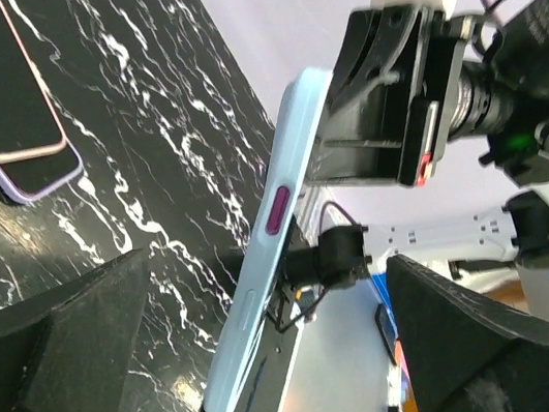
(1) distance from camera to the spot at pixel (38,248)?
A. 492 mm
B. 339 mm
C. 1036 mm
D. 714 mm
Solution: B
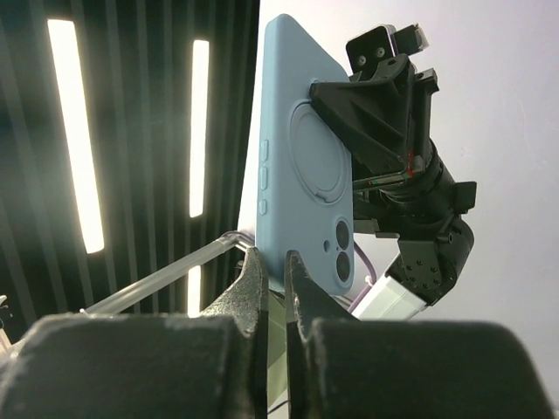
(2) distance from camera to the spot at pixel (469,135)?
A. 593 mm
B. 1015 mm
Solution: A
